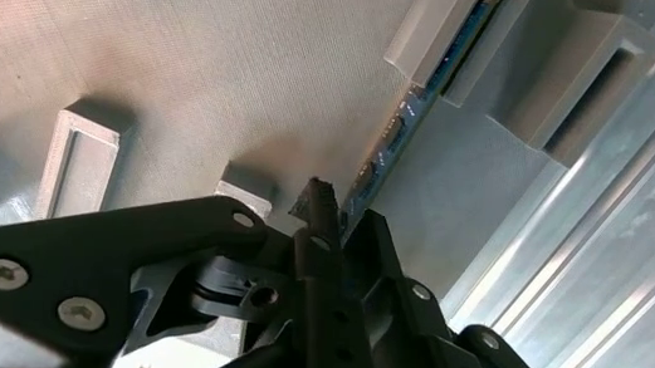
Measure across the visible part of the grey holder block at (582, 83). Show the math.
Physical size ≈ 2.1 cm
Edges: (550, 60), (615, 108)
Size in the image = √((615 − 550)² + (108 − 60)²) = 81 px
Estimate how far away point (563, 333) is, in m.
0.196
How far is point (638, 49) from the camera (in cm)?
11.5
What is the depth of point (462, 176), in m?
0.157
